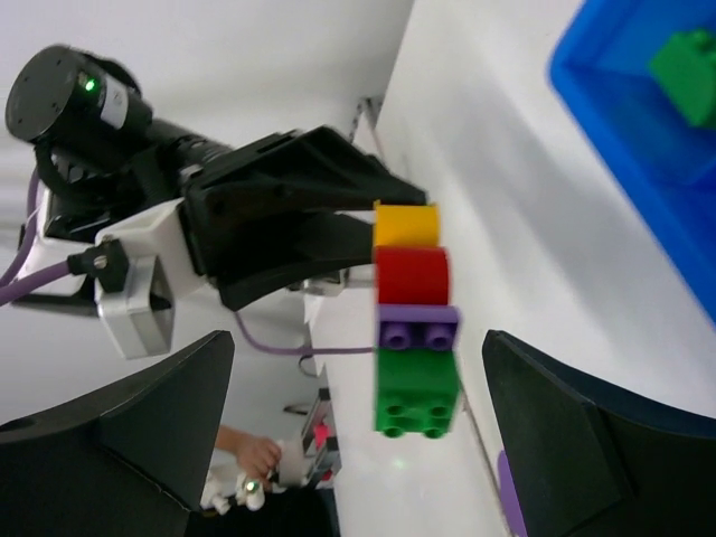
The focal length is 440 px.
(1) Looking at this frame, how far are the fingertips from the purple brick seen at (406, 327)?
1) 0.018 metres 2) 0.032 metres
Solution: 2)
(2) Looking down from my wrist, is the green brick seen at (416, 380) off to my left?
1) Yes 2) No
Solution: 2)
